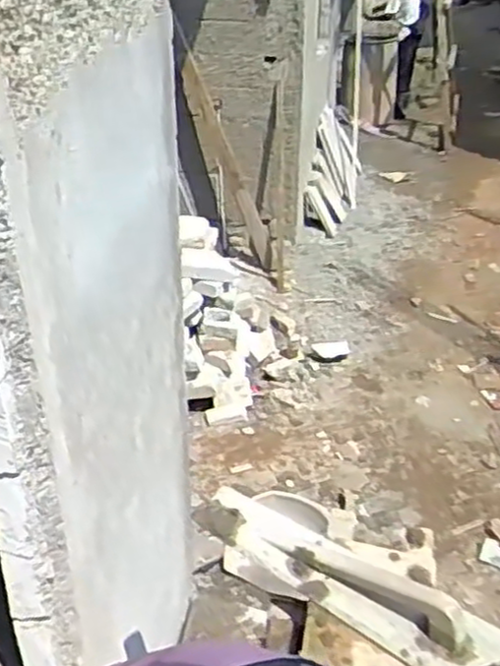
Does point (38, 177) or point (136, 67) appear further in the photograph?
point (136, 67)

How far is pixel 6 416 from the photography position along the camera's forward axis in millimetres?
1222

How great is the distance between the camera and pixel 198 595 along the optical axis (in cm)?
277.9

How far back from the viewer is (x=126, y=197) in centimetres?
164.2

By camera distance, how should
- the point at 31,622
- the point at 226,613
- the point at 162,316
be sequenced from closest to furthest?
1. the point at 31,622
2. the point at 162,316
3. the point at 226,613

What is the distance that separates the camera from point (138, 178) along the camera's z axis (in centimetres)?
168.9

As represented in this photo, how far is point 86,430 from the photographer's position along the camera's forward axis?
60.35 inches

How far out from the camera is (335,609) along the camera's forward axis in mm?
1055

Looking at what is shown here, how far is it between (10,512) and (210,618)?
144.3cm

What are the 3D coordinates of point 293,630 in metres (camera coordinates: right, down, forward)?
(0.061, 0.423, 1.105)

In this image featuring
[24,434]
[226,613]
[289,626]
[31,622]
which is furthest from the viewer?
[226,613]

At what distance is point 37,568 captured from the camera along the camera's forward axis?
1423 mm

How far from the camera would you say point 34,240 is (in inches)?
45.82

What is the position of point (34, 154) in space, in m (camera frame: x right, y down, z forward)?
(-0.337, -0.279, 1.146)

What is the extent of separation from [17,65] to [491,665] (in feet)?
3.432

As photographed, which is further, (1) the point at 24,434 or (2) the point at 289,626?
(1) the point at 24,434

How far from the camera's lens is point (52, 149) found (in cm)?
121.5

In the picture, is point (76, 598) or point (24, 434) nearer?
point (24, 434)

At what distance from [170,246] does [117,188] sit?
35.9cm

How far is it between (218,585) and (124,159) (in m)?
1.815

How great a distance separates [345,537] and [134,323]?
0.738 meters

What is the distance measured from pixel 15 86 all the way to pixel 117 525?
1130 mm

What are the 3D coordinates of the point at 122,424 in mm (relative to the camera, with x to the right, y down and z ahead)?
(-302, 215, 1774)
